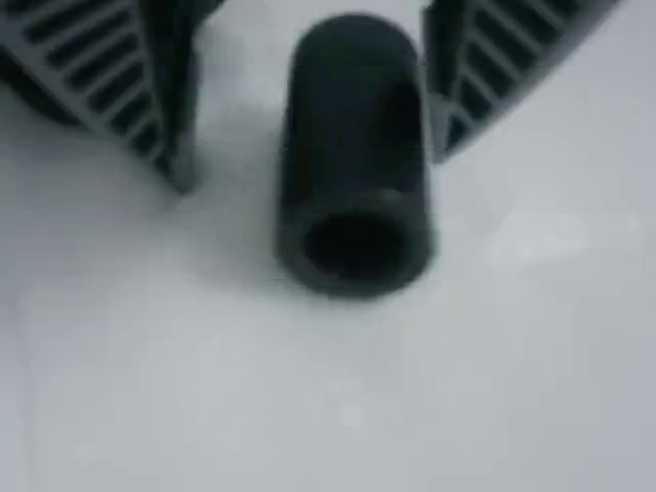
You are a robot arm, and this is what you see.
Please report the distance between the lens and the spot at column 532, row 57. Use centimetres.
6.0 cm
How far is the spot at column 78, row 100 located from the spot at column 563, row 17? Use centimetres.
6.1 cm
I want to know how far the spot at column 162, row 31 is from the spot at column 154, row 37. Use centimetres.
0.3 cm
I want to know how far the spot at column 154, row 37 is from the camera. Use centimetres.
6.4 cm
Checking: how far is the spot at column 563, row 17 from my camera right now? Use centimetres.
5.4 cm
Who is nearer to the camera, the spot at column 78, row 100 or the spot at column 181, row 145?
the spot at column 78, row 100
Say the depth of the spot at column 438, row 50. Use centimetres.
7.2 cm
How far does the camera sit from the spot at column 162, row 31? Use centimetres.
6.6 cm
